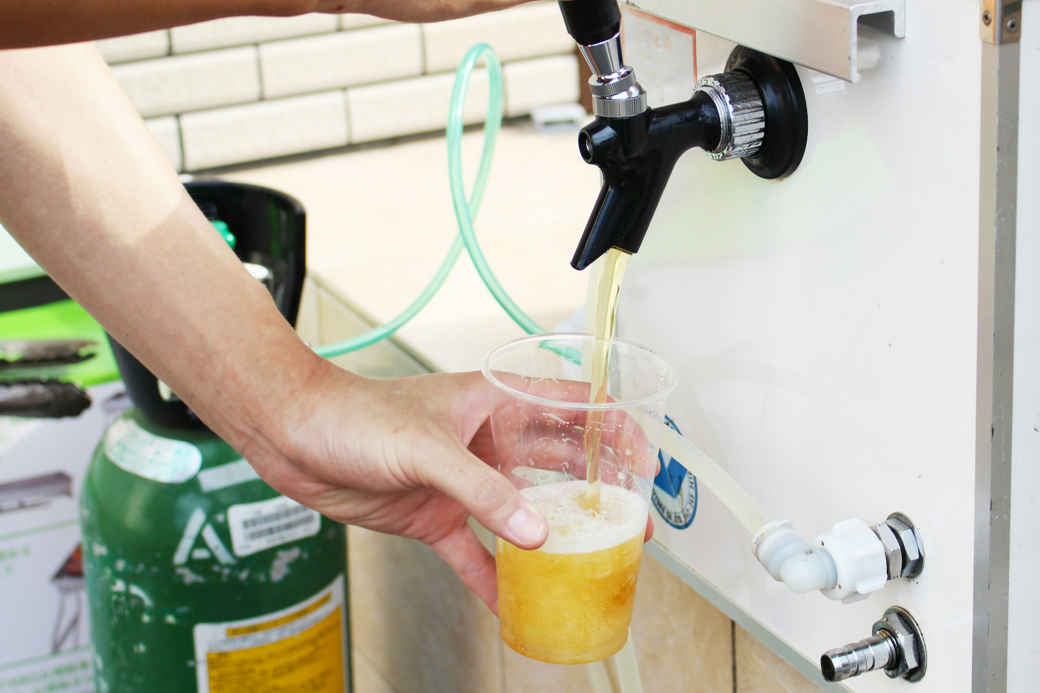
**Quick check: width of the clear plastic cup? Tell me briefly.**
Maybe 6.7 centimetres.

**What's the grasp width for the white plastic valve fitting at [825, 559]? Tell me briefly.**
About 2.6 centimetres, judging by the image.

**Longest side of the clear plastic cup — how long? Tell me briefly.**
About 14.0 centimetres, I think.

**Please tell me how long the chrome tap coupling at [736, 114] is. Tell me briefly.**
I'd put the chrome tap coupling at [736, 114] at 3.4 centimetres.

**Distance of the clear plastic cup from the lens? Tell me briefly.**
Maybe 74.3 centimetres.

